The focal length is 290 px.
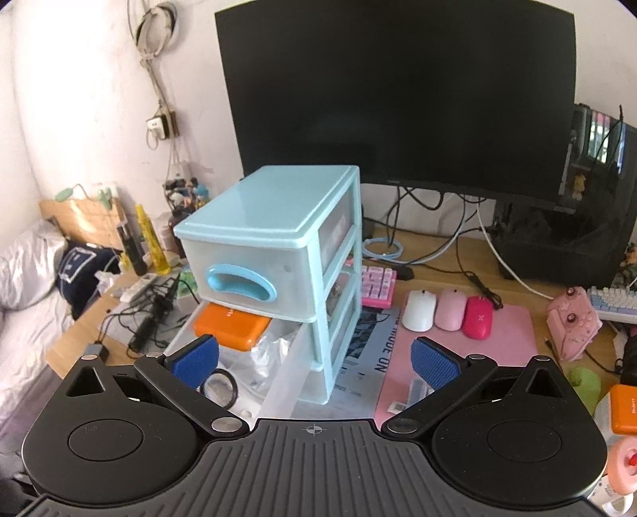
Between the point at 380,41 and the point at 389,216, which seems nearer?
the point at 380,41

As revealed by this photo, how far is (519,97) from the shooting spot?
30.9 centimetres

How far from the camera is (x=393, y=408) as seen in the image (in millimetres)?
400

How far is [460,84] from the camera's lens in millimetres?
336

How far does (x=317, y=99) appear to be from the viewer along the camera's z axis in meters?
0.43

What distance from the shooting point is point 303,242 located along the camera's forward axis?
0.863 ft

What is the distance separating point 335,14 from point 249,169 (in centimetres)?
33.5

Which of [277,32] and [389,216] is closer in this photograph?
[277,32]

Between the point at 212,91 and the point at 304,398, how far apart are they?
0.88 metres

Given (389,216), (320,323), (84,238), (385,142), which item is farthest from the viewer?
(84,238)

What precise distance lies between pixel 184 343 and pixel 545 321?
2.172 ft

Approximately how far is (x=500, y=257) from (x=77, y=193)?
2020 millimetres

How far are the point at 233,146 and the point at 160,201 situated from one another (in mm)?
478

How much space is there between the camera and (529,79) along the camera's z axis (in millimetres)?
283

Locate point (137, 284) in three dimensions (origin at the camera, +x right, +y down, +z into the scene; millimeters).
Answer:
(-478, 49, 699)

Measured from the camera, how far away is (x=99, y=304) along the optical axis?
67.0cm

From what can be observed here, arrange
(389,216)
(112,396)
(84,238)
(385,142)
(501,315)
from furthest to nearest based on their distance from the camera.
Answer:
(84,238) → (389,216) → (501,315) → (385,142) → (112,396)

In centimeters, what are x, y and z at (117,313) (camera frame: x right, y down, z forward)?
(-49.5, 11.8, 62.1)

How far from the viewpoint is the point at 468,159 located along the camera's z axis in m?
0.40

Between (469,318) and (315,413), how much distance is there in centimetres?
32.5

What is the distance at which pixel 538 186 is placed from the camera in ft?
1.24

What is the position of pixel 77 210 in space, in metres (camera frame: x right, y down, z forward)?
(-1.441, -0.340, 1.361)

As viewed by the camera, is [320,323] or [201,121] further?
[201,121]
